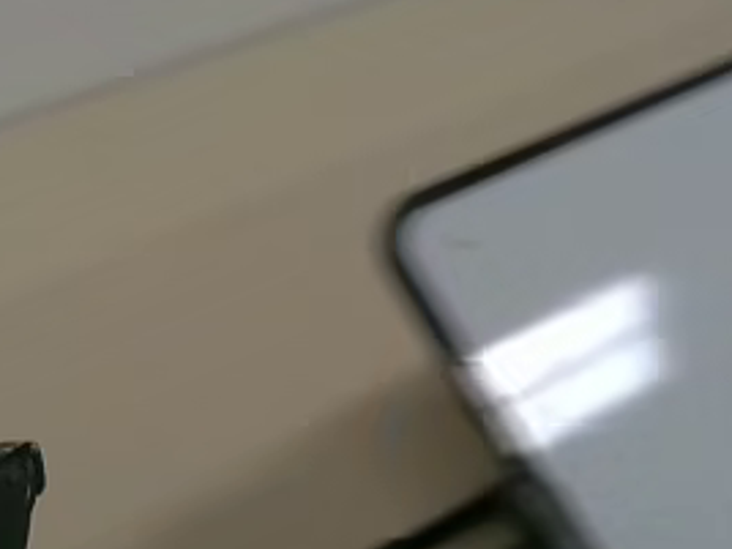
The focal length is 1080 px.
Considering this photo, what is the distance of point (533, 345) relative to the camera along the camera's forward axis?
0.627 ft

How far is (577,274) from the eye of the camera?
0.656ft

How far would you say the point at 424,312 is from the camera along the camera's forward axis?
0.614 feet

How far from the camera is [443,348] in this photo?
186mm
